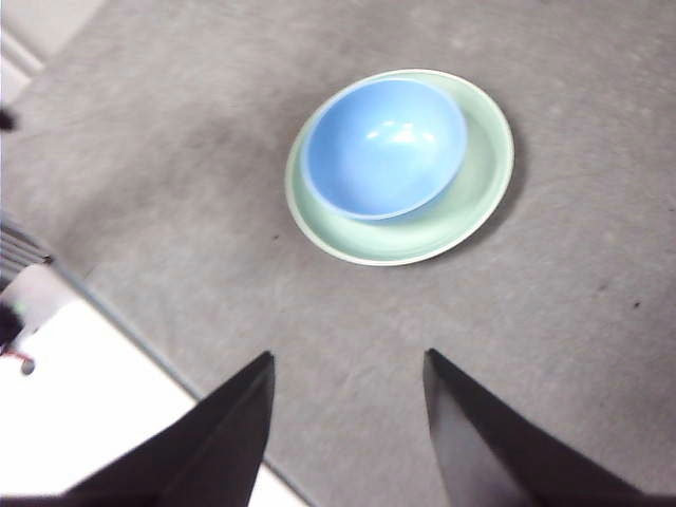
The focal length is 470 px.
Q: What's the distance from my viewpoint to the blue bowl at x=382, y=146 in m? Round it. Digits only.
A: 0.45
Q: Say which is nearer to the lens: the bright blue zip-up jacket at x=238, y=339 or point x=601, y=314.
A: Not found
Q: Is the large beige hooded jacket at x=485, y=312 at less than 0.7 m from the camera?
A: No large beige hooded jacket in this image
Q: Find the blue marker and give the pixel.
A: No blue marker in view
